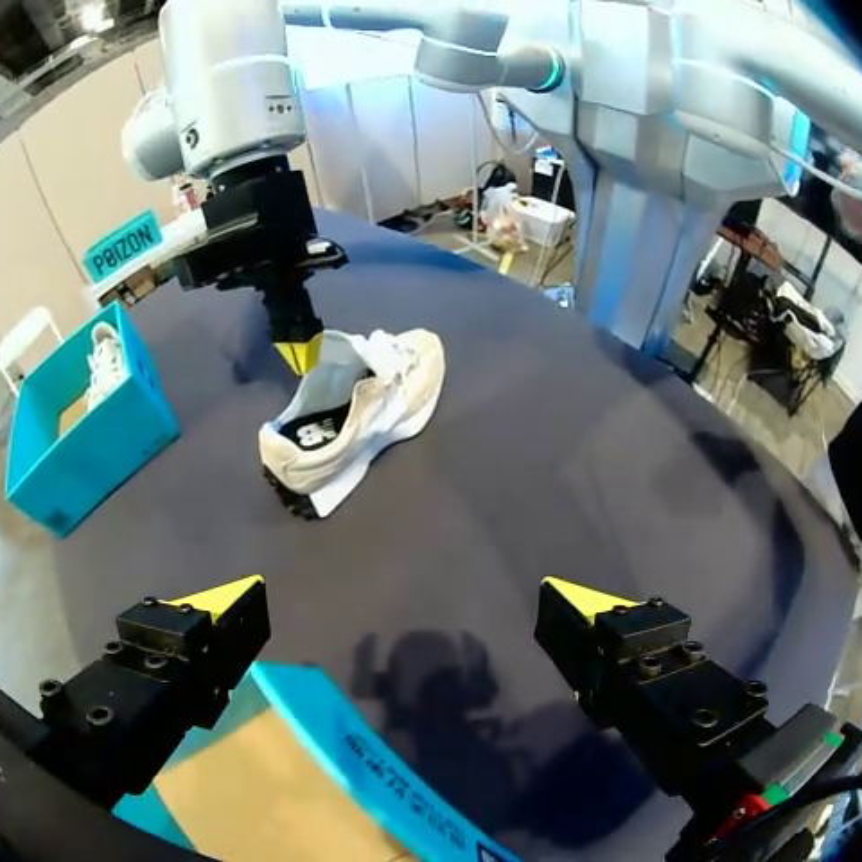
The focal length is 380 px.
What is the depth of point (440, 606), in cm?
35.5
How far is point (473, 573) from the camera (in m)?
0.371
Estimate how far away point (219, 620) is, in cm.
7.2
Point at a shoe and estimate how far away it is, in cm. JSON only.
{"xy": [370, 394], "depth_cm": 39.1}
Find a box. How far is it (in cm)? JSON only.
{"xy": [144, 426], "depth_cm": 46.6}
